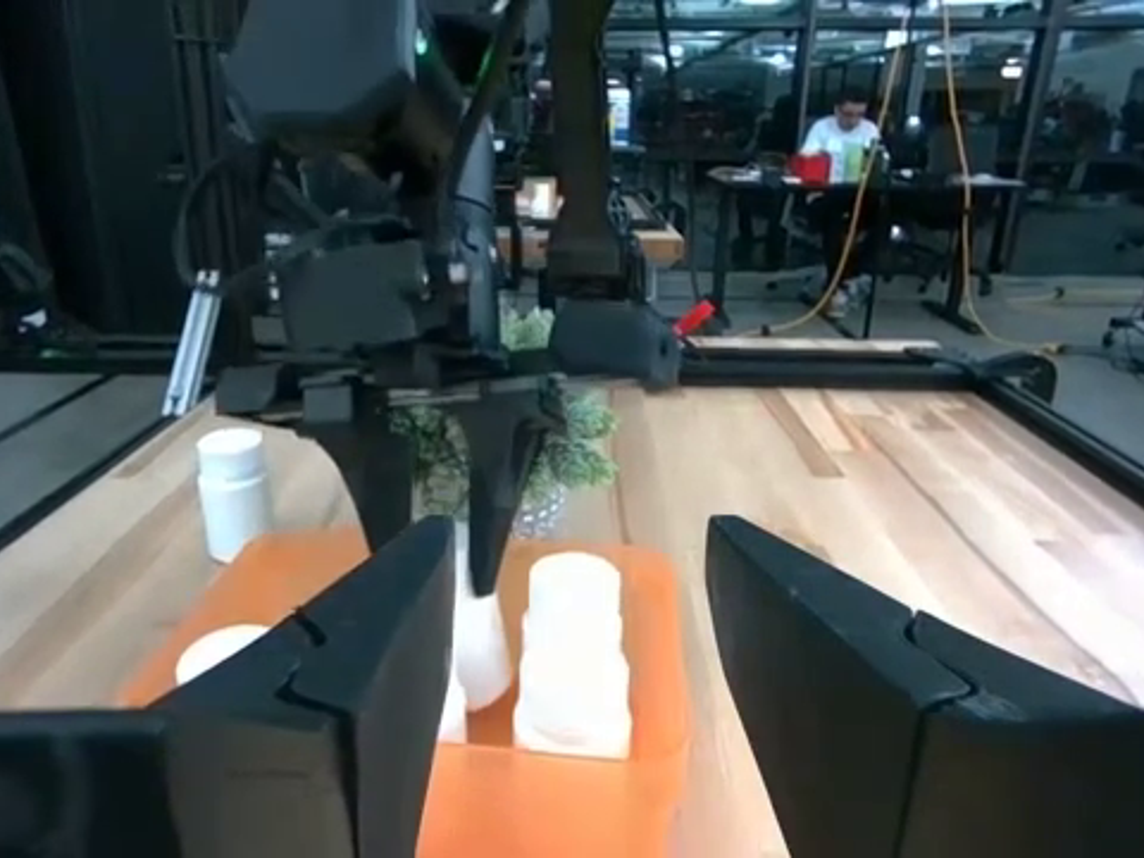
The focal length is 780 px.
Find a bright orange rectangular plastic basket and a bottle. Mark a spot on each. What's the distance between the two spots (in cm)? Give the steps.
Bright orange rectangular plastic basket: pixel (520, 806), depth ~ 23.5 cm
Bottle: pixel (229, 451), depth ~ 43.4 cm
Difference in the image plane ~ 19.3 cm
Depth difference = 43.4 - 23.5 = 19.9 cm
Straight-line distance = sqrt(difference in the image plane**2 + depth difference**2) = sqrt(19.3**2 + 19.9**2) = 27.7 cm
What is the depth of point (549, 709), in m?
0.242
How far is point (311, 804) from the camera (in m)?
0.052
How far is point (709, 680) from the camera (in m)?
0.358
